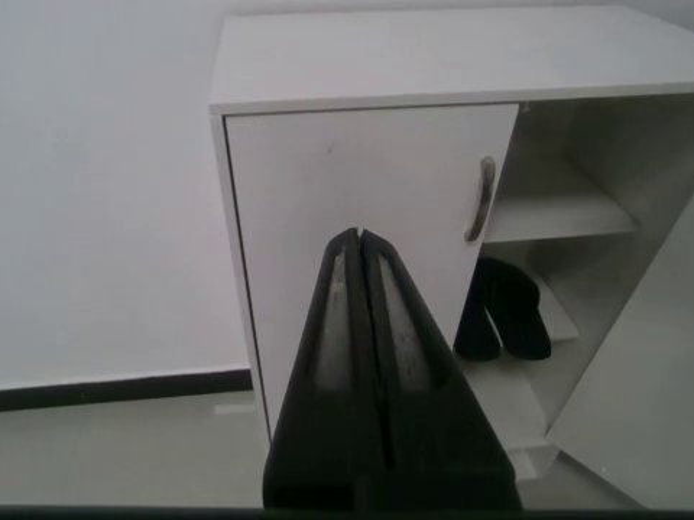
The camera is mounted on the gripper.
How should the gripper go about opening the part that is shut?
Grasp the curved metal handle firmly and pull it gently outward, letting the panel swing on its hinges.

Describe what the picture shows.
A dark gripper points toward a white cabinet with one side shut and the other side open, showing shelves with a pair of dark shoes or slippers.

depth of the open door near <691, 377> relative to point <592, 87>, how much more
Answer in metres. A rough figure will do.
0.20

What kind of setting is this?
Indoors, against a white wall

